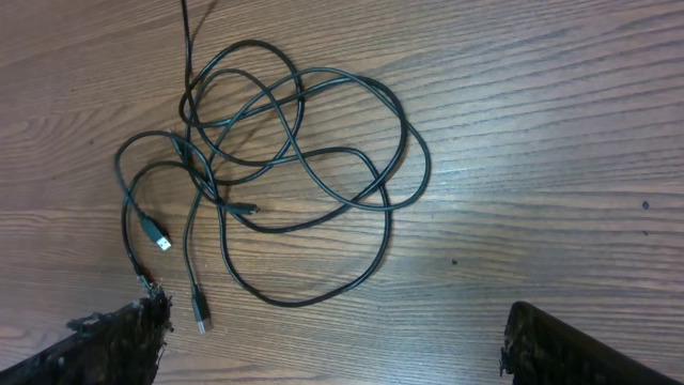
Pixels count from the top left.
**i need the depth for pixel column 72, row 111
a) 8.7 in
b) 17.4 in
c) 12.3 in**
b

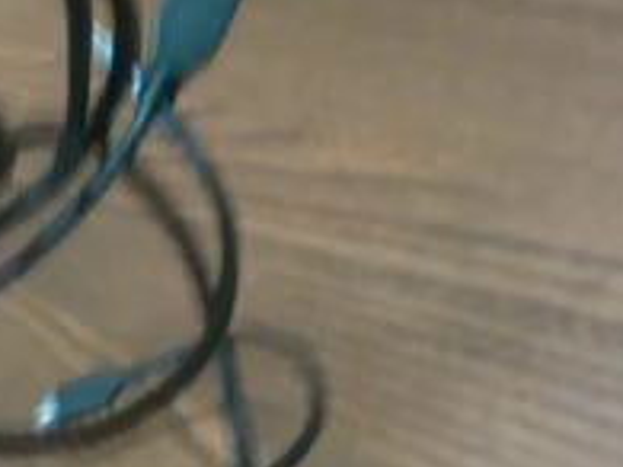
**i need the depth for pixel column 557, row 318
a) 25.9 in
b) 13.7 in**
b

